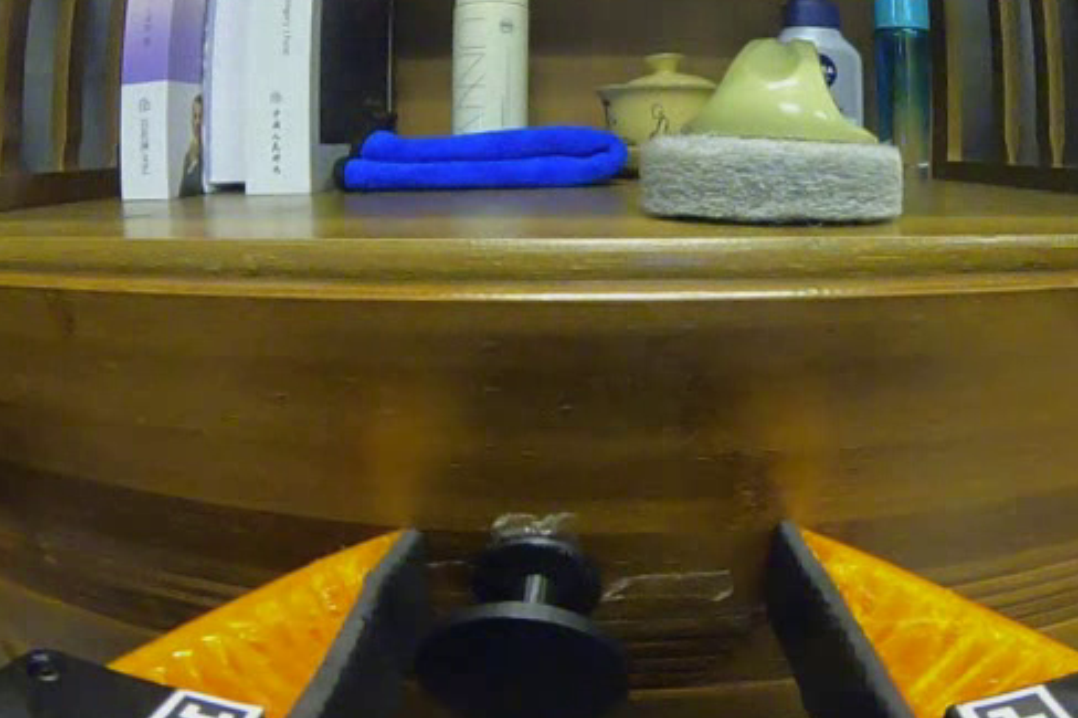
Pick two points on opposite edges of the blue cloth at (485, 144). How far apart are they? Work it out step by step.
Physical size: about 12.6 cm
Endpoints: (358, 148), (619, 140)
Size in the image = sqrt((619 - 358)^2 + (148 - 140)^2) = 261 px
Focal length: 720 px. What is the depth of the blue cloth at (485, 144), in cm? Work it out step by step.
Distance = focal length * physical size / size in the image = 720 * 12.6 / 261 = 34.8 cm
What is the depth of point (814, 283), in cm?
14.6
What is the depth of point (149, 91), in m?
0.28
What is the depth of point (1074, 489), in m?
0.15
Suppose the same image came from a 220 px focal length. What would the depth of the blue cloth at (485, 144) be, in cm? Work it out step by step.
Distance = focal length * physical size / size in the image = 220 * 12.6 / 261 = 10.6 cm
